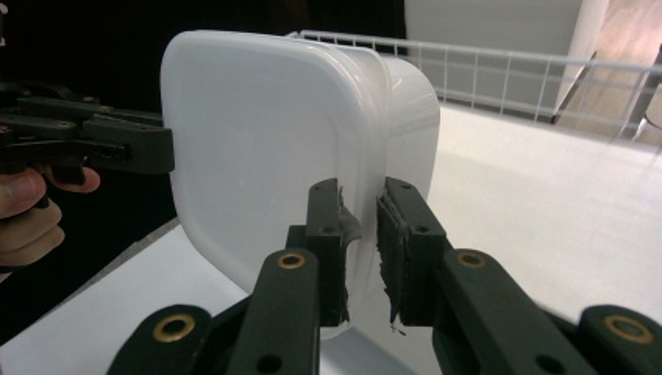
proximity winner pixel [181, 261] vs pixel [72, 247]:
pixel [181, 261]
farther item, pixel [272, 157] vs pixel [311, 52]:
pixel [272, 157]
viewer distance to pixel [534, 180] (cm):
21.7
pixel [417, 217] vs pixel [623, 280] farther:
pixel [623, 280]
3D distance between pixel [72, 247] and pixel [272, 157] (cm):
134.8
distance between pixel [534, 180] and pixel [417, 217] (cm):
17.6
